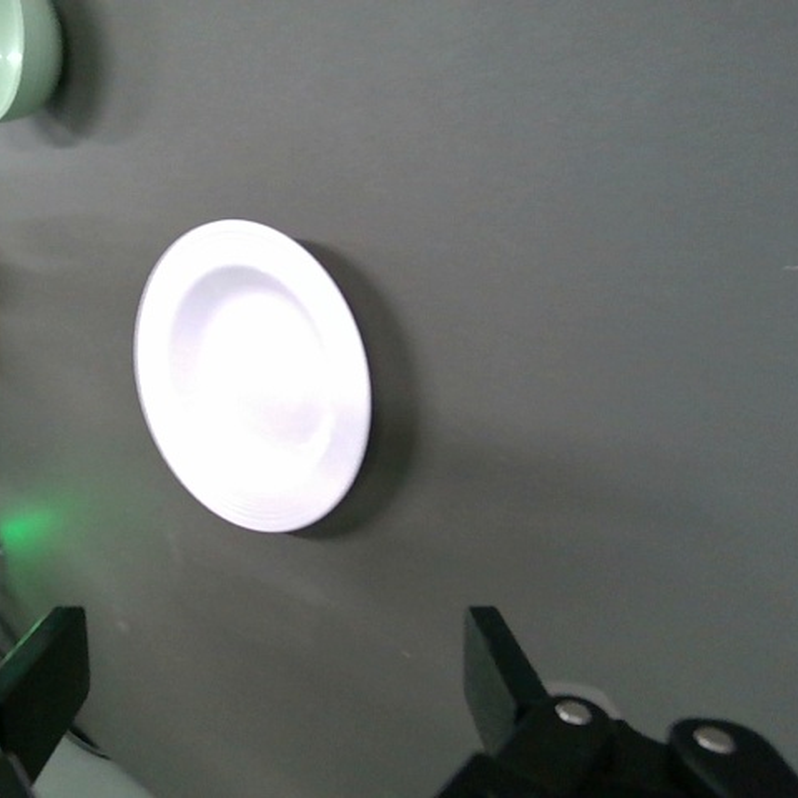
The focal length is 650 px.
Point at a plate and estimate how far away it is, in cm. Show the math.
Location: (251, 361)
Edges: (202, 226), (302, 525)
Size in the image = sqrt((302 - 202)^2 + (525 - 226)^2) = 315 px
Physical size: about 21.6 cm
Depth = focal length * physical size / size in the image = 650 * 21.6 / 315 = 44.6 cm
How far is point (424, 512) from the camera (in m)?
0.417
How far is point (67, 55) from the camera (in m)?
0.547
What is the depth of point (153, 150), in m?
0.505
